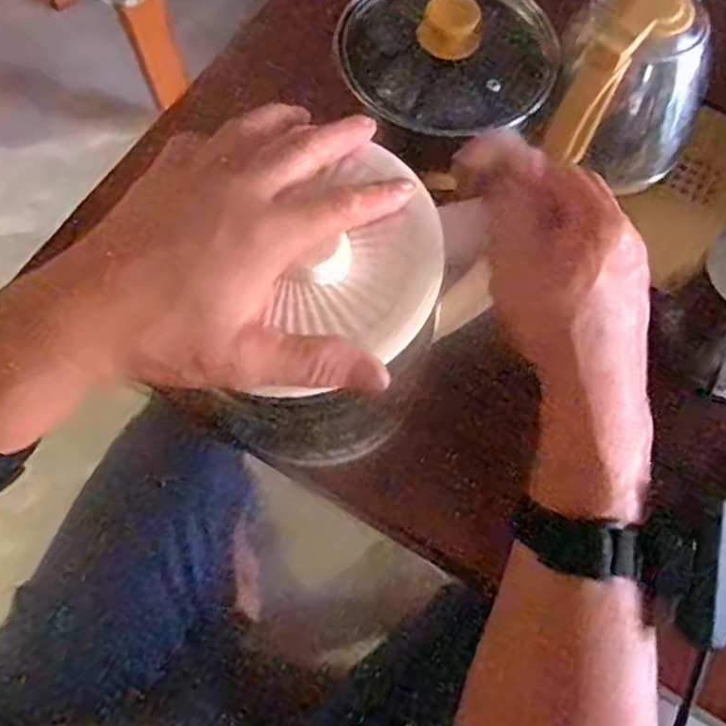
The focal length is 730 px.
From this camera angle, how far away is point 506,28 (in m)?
0.50

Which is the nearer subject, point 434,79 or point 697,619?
point 697,619

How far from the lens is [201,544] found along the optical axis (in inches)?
27.33

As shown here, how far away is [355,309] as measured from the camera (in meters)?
0.36

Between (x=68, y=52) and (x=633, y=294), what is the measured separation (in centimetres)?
162.8

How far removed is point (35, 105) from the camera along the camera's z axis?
64.18 inches

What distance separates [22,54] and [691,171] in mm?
1520

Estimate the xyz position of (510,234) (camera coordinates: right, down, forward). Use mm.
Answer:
(81, -71, 391)

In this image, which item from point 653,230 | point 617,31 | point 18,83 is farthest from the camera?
point 18,83

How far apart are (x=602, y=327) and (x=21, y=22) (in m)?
1.66

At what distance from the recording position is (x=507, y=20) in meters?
0.50

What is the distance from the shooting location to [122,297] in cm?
32.2

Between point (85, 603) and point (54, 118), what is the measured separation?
1.34m

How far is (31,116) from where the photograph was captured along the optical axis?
163.3cm

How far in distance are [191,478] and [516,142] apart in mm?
457

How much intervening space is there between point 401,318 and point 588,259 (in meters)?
0.10

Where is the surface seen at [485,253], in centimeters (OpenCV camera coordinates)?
(6.8, -6.1, 40.0)

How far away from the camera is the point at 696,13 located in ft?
1.51

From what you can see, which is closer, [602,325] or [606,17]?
[602,325]

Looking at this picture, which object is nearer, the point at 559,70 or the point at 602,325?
the point at 602,325

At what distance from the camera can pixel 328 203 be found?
1.111 feet

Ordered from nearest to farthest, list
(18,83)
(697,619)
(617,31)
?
(697,619), (617,31), (18,83)

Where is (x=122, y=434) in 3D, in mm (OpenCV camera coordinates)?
(-230, 67, 732)
